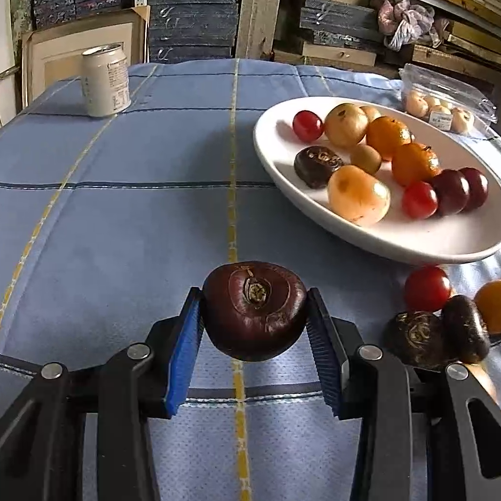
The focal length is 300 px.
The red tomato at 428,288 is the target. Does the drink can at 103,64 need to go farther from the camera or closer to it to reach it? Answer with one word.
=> closer
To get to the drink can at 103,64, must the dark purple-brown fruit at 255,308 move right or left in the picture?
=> left
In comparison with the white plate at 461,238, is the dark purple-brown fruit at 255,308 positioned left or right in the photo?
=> left
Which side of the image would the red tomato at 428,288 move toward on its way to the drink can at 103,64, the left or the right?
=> left
